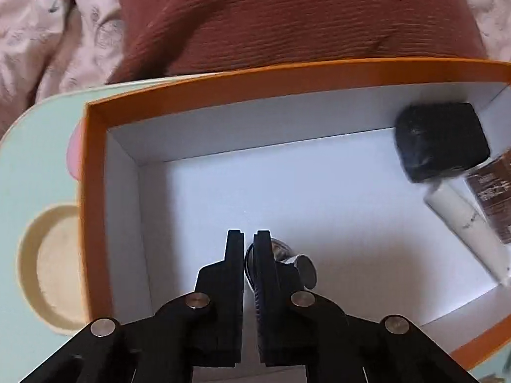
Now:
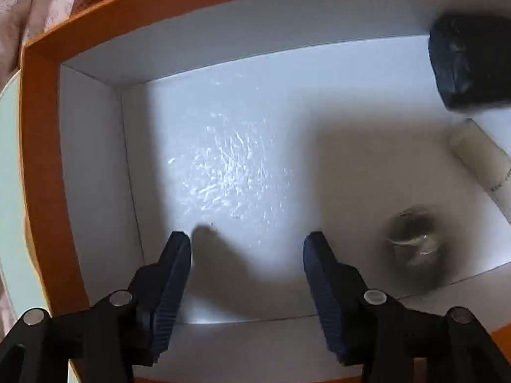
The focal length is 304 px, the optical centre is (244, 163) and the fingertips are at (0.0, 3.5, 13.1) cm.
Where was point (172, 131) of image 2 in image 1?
[188, 208]
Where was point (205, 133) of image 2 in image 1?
[220, 211]
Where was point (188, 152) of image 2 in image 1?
[204, 224]
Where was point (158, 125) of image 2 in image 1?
[175, 202]
